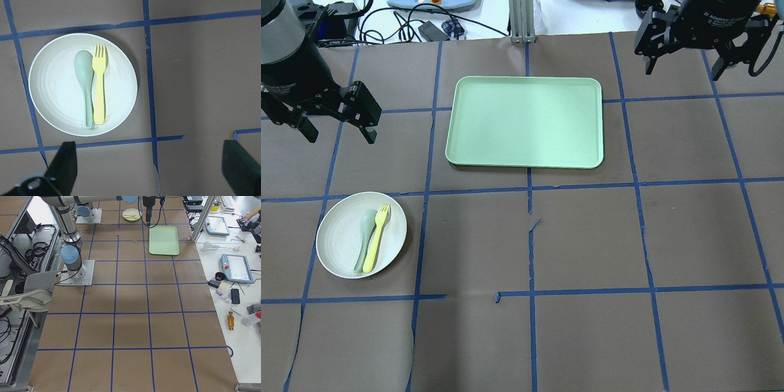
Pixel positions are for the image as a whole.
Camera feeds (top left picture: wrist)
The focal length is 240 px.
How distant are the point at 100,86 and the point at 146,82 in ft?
0.289

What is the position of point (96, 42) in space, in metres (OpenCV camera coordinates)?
(-0.061, -0.099, 0.436)

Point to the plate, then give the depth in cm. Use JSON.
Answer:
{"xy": [56, 88], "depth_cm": 46.9}

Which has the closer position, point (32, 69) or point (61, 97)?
point (32, 69)

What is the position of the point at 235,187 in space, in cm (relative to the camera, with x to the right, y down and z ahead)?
(5.4, 4.7, 12.8)

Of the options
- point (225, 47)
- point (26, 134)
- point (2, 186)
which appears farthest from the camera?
point (2, 186)

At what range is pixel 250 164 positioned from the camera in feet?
0.377

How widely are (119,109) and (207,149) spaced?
209 mm

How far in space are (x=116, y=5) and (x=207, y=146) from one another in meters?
0.338

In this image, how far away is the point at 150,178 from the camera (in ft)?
1.792

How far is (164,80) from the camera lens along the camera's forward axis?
18.37 inches

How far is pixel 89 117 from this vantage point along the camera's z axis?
1.561 feet

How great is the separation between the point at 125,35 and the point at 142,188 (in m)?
0.341

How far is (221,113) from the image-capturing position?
492 mm

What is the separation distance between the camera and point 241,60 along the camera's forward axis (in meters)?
0.453

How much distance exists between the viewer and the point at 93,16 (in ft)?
1.391

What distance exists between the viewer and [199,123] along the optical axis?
49.9 centimetres

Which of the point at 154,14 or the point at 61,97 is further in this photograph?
the point at 61,97
